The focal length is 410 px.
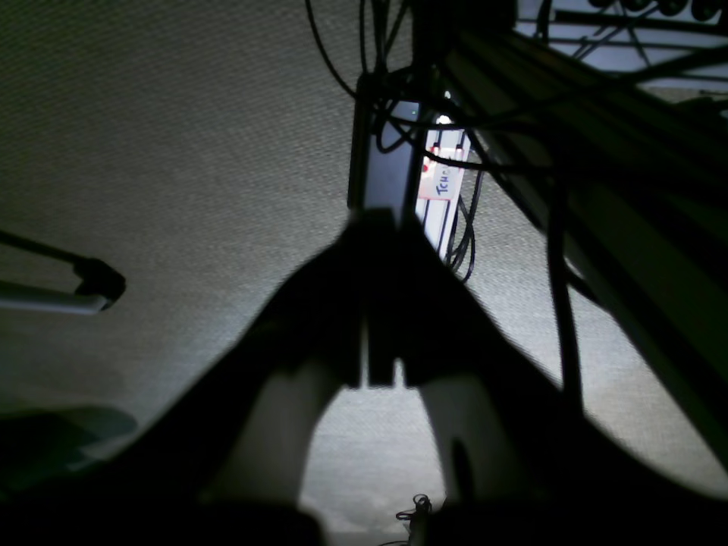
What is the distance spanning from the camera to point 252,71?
21.19 inches

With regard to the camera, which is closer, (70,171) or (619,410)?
(70,171)

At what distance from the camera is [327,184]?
0.628 metres

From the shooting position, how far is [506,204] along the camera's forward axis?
0.648 metres

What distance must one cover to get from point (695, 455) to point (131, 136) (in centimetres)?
154.0

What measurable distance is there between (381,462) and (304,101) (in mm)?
932

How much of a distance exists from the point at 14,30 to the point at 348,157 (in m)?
0.437

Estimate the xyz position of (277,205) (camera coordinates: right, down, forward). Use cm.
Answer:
(-13.3, -10.4, 65.1)

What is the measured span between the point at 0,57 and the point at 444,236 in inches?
24.94

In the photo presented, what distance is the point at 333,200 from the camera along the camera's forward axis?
0.645 meters

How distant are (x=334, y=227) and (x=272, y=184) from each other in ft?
0.384

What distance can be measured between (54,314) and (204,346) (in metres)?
0.274

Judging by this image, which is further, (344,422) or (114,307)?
(344,422)

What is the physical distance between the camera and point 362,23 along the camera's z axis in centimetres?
49.3

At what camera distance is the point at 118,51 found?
53.2cm

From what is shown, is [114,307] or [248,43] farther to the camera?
[114,307]

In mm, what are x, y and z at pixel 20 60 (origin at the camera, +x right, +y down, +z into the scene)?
(-437, -271, 541)

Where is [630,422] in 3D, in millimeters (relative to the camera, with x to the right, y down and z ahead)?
(681, 383, 1011)

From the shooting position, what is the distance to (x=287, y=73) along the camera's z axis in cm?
53.8

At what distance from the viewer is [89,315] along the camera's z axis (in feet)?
2.614

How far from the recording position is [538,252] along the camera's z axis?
70.3 centimetres

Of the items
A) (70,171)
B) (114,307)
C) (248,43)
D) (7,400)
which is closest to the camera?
(248,43)

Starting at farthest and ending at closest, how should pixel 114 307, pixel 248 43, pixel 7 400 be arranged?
pixel 7 400, pixel 114 307, pixel 248 43
